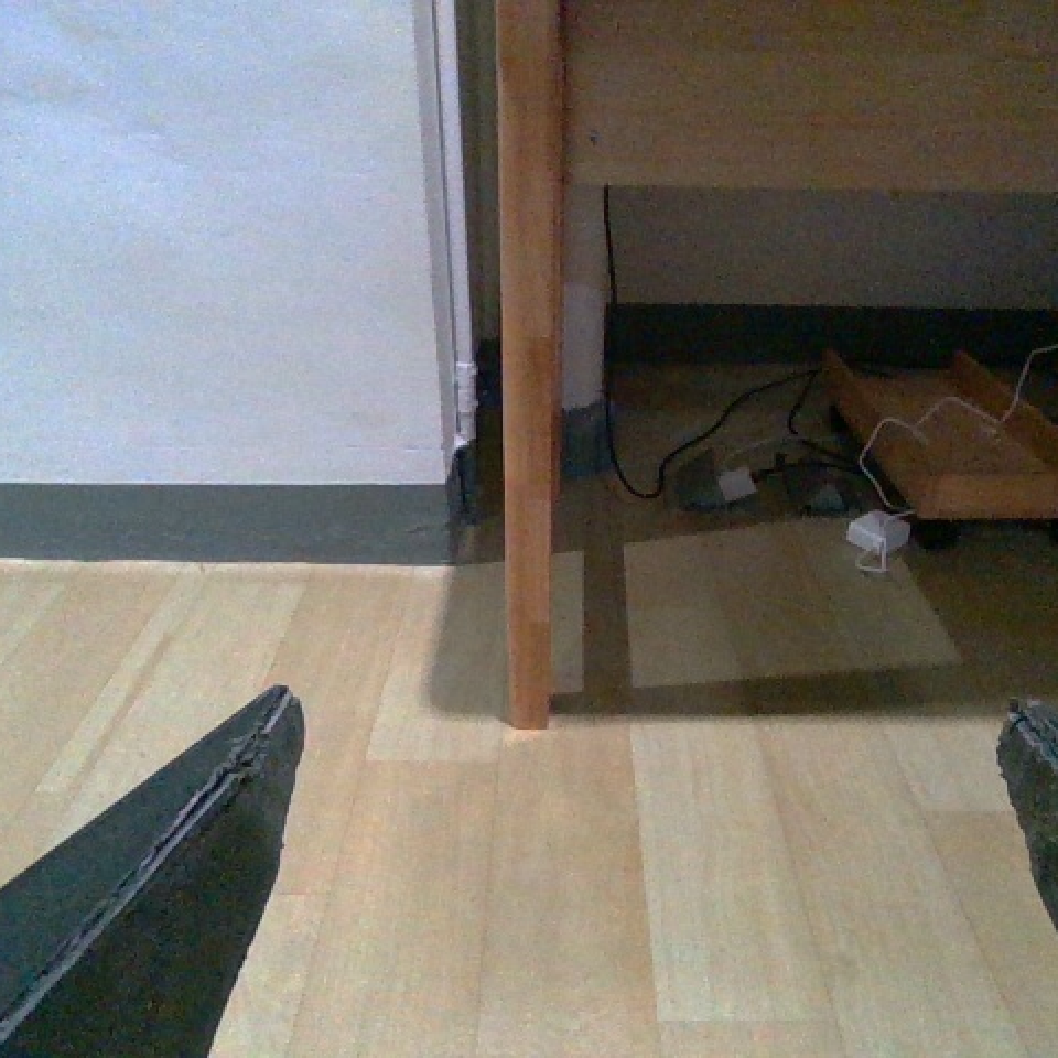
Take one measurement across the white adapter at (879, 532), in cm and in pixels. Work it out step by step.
True size ≈ 6.7 cm
Edge pixels: (852, 523), (904, 542)
Size in pixels = √((904 - 852)² + (542 - 523)²) = 55 px
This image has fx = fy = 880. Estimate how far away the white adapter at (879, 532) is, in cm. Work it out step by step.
Depth = focal length · true size / size in pixels = 880 · 6.7 / 55 = 107.2 cm
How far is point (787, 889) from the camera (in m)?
0.681
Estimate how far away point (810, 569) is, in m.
1.066
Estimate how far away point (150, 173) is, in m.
0.829
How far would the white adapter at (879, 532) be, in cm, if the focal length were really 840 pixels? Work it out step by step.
Depth = focal length · true size / size in pixels = 840 · 6.7 / 55 = 102.3 cm
